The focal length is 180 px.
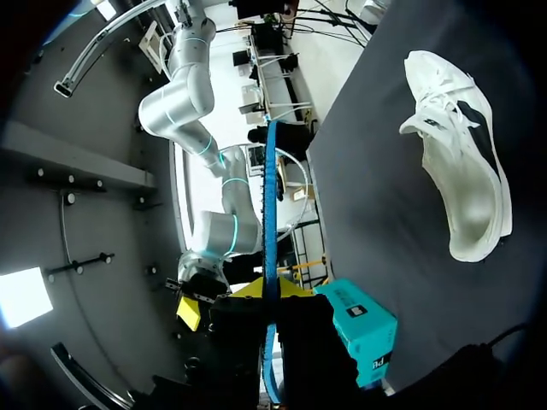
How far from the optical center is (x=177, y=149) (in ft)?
9.68

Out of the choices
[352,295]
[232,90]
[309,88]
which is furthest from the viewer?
[232,90]

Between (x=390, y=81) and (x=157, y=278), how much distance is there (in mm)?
3803

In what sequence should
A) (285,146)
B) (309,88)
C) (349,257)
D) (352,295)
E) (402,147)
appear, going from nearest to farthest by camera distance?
1. (402,147)
2. (352,295)
3. (349,257)
4. (285,146)
5. (309,88)

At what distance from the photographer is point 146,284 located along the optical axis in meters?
2.39

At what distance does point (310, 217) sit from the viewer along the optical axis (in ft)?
11.00

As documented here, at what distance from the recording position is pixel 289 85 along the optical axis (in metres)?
3.34

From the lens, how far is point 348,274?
27.14 inches

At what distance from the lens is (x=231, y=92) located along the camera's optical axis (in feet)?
10.77

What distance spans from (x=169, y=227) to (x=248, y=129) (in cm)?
238.1

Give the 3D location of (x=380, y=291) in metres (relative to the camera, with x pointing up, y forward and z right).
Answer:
(-0.249, 0.434, 0.329)

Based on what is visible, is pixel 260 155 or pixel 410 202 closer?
pixel 410 202

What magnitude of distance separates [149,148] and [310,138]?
3018mm

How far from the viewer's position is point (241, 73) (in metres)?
3.28

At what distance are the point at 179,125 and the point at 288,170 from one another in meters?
2.90

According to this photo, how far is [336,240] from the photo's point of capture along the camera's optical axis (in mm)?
795

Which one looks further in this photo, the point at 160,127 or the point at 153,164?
the point at 153,164

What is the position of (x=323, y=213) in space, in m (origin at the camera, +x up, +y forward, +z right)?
(-0.019, 0.932, 0.273)

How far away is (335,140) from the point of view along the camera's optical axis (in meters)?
0.60

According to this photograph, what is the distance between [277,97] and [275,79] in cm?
56.1

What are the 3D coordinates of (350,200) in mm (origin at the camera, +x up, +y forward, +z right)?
(32, 587, 274)

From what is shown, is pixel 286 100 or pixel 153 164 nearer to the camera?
pixel 153 164

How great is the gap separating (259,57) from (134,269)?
4662mm
